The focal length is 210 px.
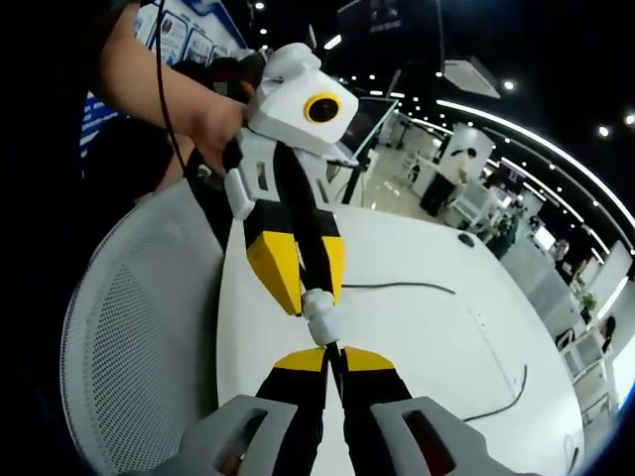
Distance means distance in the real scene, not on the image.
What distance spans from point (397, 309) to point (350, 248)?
0.189 metres

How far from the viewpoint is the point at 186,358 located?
0.197 metres

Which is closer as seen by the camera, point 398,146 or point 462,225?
point 462,225

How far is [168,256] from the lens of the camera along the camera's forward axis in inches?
8.85

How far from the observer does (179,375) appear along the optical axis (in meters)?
0.173

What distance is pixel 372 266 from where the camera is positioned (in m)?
0.481

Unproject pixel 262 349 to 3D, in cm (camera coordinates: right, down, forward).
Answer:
(-8.9, 14.3, 25.6)

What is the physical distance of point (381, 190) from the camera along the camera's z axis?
138.28 inches

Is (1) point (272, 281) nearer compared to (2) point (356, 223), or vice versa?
(1) point (272, 281)

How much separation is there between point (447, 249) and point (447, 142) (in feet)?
18.263

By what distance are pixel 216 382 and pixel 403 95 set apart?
6.530 meters

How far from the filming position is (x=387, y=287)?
1.440 ft

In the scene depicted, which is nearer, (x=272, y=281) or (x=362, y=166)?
(x=272, y=281)

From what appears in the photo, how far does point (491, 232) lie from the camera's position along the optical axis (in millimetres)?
2343

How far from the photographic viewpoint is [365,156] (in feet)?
2.373

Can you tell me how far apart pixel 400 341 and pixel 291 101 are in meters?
0.379

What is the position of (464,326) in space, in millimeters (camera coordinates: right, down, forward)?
(336, 196, 403)
